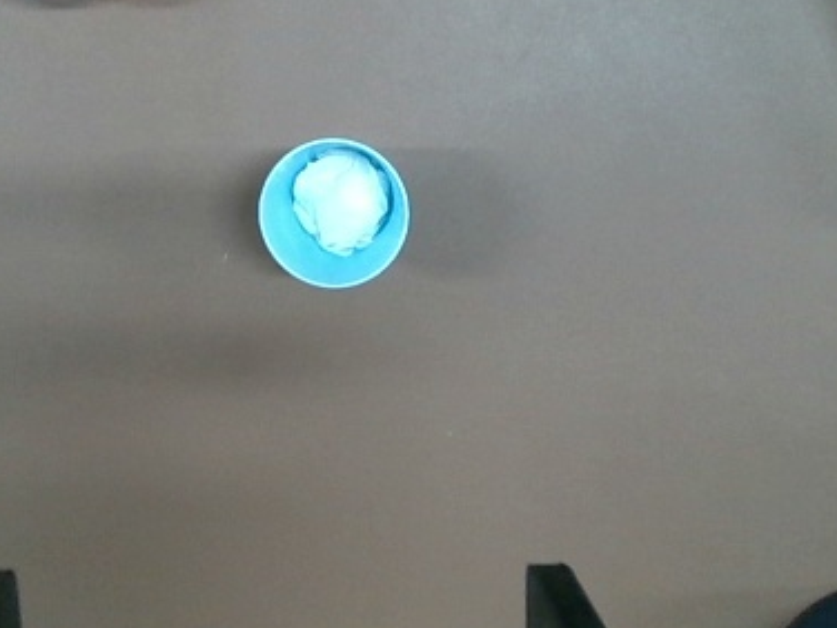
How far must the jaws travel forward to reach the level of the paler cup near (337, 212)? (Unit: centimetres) 33 cm along the approach axis.
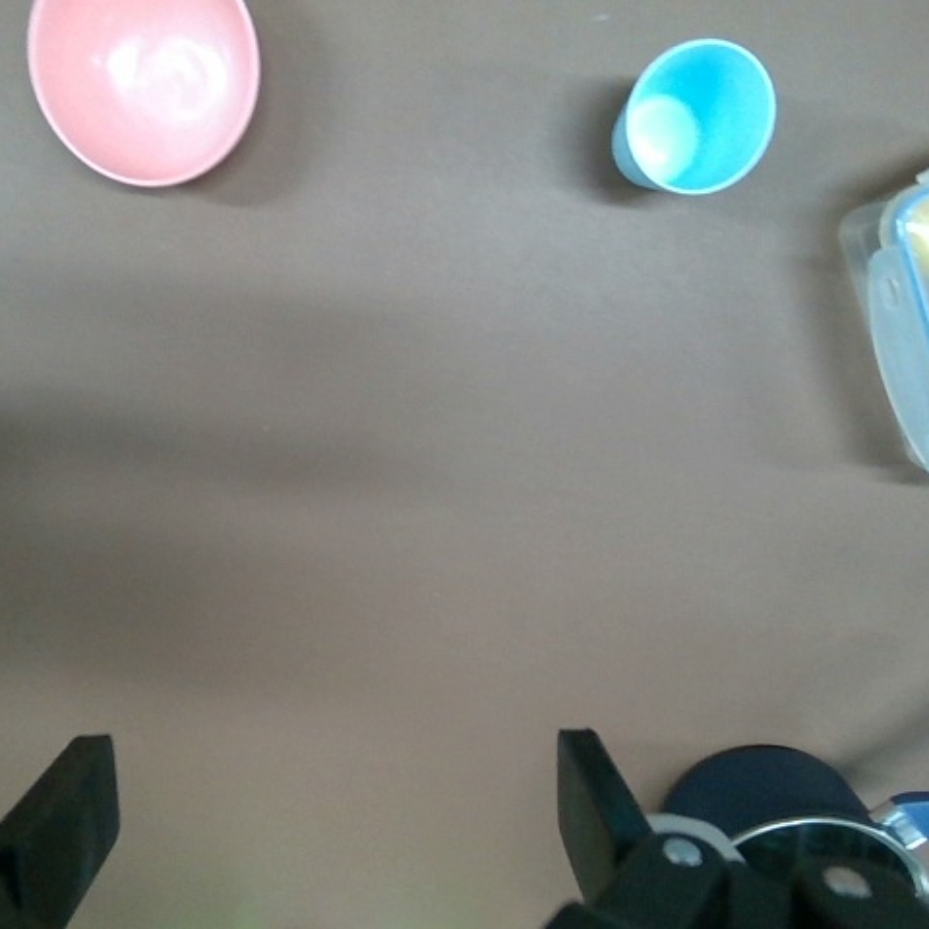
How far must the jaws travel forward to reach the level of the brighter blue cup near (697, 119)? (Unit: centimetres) 32 cm along the approach axis.
